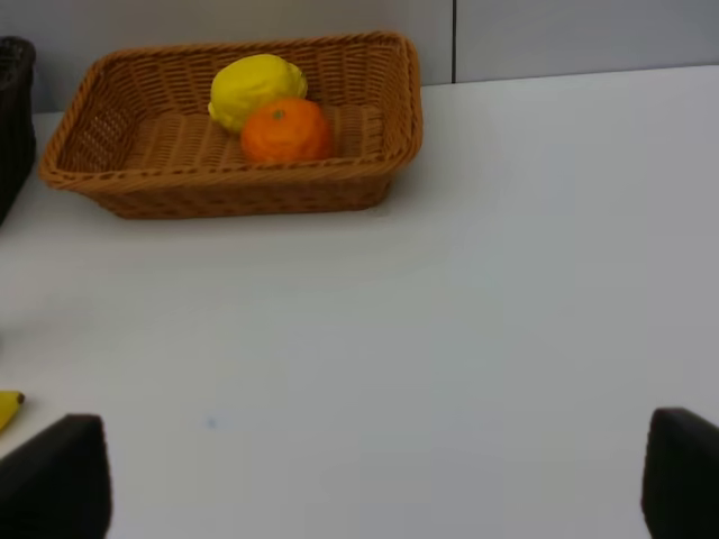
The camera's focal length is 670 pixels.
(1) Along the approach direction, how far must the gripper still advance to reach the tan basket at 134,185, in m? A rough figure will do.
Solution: 0.40 m
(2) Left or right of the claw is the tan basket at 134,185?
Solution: left
